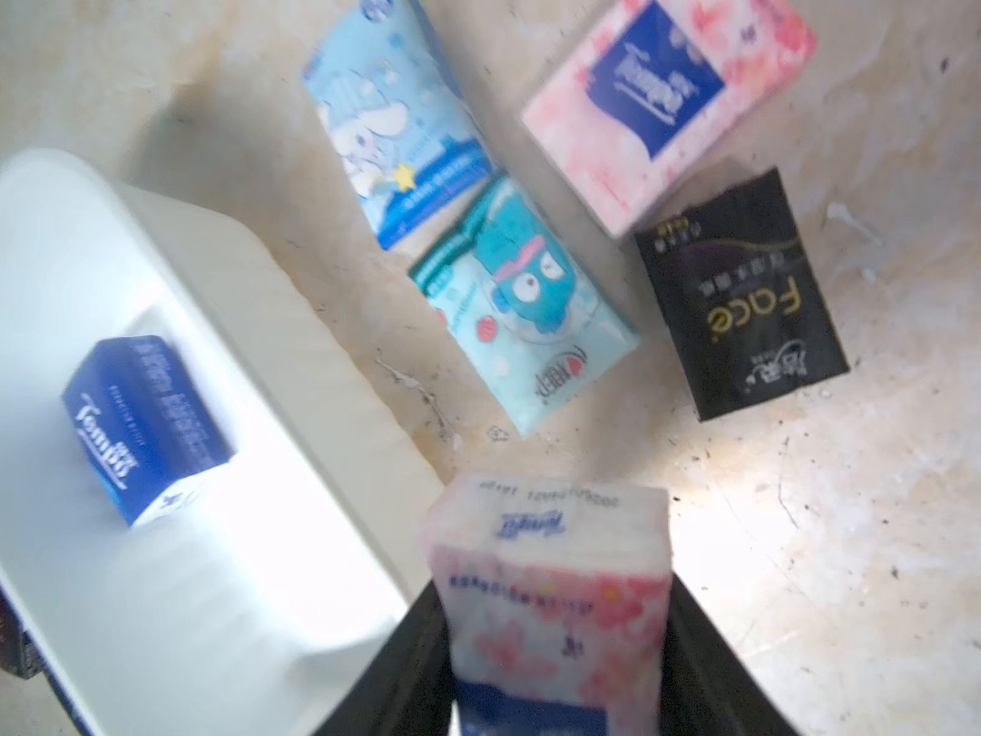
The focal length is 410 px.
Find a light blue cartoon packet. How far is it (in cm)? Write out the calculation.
Position in the image: (534, 325)
Edge pixels: (454, 229), (581, 388)
Span in the image = sqrt((581 - 454)^2 + (388 - 229)^2) = 203 px
True span ≈ 6.7 cm
Depth = focal length * true span / span in the image = 410 * 6.7 / 203 = 13.5 cm
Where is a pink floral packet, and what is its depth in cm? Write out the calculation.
Position in the image: (546, 555)
Edge pixels: (443, 603), (667, 609)
Span in the image = sqrt((667 - 443)^2 + (609 - 603)^2) = 224 px
True span ≈ 3.8 cm
Depth = focal length * true span / span in the image = 410 * 3.8 / 224 = 7.0 cm
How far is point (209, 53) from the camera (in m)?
0.19
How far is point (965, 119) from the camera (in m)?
0.12
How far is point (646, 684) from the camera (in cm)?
6.9
